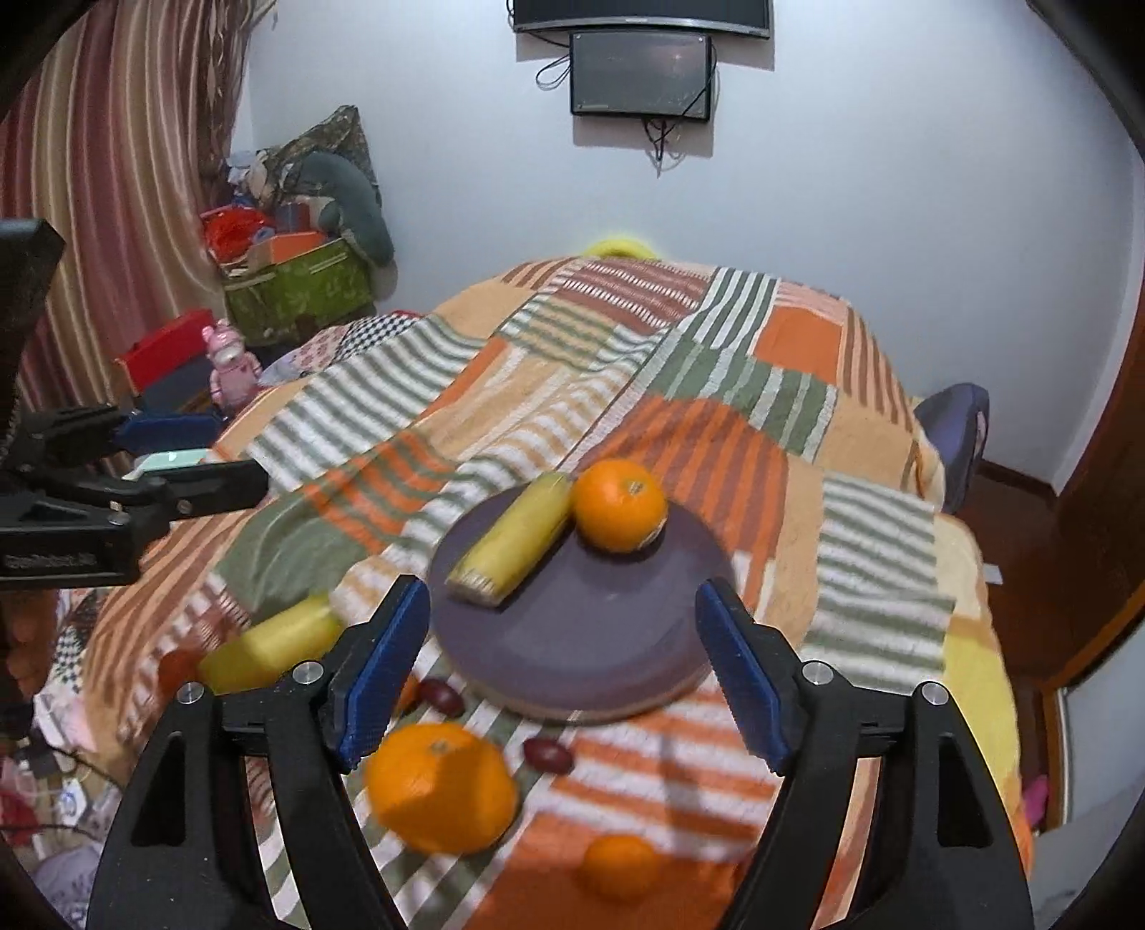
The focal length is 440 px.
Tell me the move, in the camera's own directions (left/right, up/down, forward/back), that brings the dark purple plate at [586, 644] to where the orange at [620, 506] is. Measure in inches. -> right: 1, up: 3, forward: 1
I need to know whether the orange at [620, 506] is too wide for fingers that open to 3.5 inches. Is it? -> no
